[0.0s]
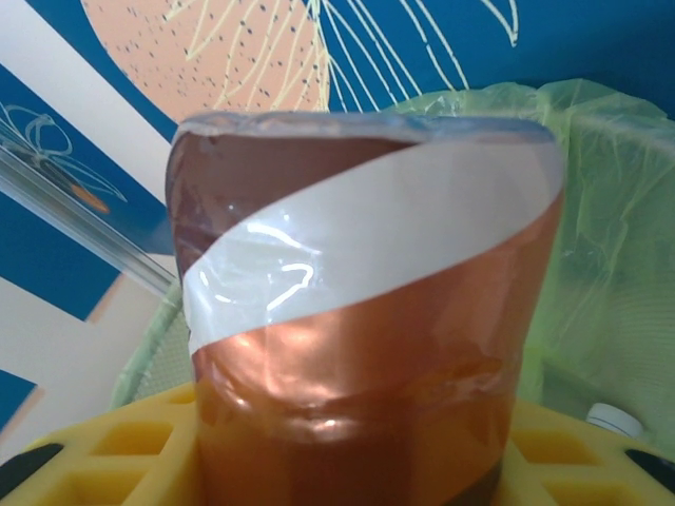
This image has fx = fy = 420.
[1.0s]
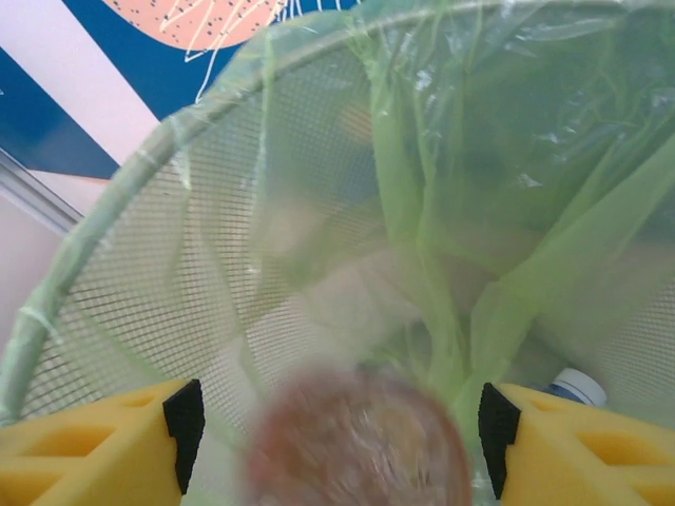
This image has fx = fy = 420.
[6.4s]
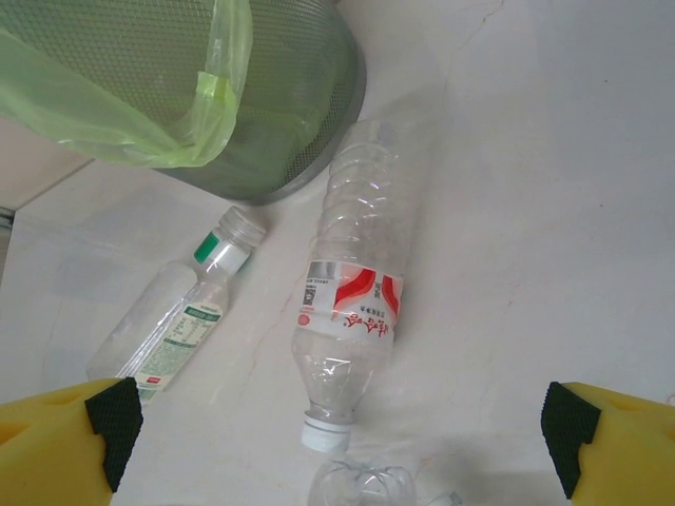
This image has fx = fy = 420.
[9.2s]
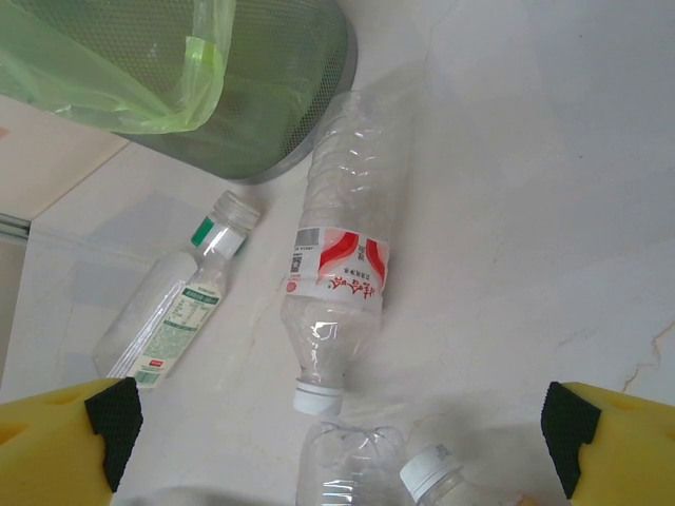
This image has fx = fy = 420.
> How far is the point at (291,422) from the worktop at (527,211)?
22.9 cm
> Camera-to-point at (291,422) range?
32.0 cm
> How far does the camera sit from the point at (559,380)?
22.8 cm
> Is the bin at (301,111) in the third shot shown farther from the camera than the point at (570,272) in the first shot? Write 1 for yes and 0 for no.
1
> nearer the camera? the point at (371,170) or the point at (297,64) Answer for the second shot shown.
The point at (297,64)
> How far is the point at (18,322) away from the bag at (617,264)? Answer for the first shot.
73.4 cm
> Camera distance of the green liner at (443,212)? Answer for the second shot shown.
24.0 cm
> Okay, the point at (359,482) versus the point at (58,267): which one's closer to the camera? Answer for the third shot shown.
The point at (359,482)
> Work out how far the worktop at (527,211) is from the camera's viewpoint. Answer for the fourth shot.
26.2 cm
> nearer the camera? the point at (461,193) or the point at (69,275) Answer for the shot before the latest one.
The point at (461,193)
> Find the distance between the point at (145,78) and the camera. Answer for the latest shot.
24.5 cm
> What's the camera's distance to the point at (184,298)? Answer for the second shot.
18.9 cm
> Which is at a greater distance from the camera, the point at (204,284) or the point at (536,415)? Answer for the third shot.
The point at (204,284)
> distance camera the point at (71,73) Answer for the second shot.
33.2 cm
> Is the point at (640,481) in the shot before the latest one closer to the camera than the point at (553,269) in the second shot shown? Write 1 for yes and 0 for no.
1
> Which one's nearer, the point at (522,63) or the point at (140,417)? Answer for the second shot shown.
The point at (140,417)
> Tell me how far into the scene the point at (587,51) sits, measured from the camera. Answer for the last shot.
26.6 cm
